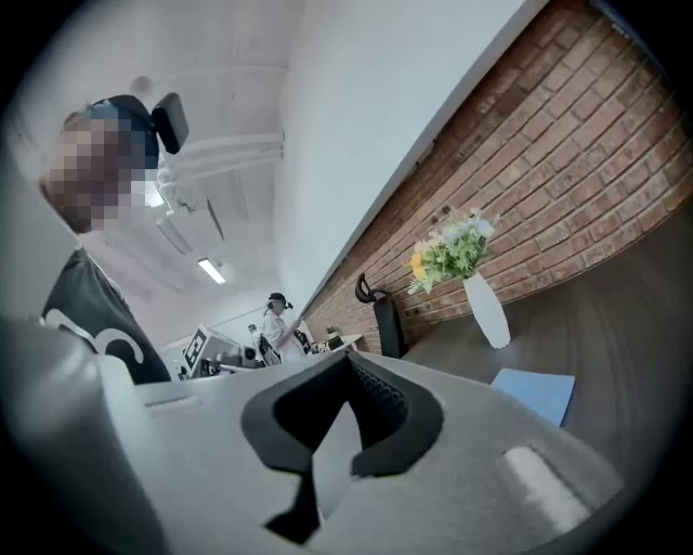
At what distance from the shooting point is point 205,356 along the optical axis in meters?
0.163

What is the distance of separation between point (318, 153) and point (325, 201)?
1.071 feet

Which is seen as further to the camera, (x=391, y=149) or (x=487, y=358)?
(x=391, y=149)

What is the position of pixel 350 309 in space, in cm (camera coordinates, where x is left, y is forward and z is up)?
(-3.4, 167.4, -37.2)

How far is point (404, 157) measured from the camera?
0.518 metres

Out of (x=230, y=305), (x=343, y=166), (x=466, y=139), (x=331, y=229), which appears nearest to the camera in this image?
(x=466, y=139)

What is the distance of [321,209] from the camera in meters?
1.173

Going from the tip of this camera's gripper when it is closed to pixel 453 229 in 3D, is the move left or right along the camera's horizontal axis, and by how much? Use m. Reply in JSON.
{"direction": "right", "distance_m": 0.244}

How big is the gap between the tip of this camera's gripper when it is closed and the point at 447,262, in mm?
359

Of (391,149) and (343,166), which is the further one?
(343,166)

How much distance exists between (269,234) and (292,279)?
1.091 metres

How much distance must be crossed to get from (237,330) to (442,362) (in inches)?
199.19

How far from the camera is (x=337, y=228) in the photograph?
107.9 cm

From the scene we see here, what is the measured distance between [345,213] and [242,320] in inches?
183.66

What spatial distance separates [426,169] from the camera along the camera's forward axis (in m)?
0.586

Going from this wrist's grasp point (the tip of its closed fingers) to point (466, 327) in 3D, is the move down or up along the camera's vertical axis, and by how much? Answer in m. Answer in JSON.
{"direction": "down", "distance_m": 0.159}

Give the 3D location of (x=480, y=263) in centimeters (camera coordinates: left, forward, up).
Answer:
(-52.4, 54.1, 3.8)

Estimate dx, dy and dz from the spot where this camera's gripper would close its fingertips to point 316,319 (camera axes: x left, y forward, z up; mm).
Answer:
(576, 2955, -826)

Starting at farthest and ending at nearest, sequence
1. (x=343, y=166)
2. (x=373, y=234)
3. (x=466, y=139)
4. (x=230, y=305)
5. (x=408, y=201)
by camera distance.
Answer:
1. (x=230, y=305)
2. (x=373, y=234)
3. (x=343, y=166)
4. (x=408, y=201)
5. (x=466, y=139)

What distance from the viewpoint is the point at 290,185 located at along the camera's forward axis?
1538 millimetres

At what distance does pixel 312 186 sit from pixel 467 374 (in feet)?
4.504

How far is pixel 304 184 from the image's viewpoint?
4.141 feet

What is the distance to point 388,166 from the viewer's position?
589 millimetres

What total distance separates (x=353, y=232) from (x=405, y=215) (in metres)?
0.319

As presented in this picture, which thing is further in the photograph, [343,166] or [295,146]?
[295,146]

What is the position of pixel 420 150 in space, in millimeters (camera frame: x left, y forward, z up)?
(-279, 505, 468)

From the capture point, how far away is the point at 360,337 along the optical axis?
158.2 centimetres
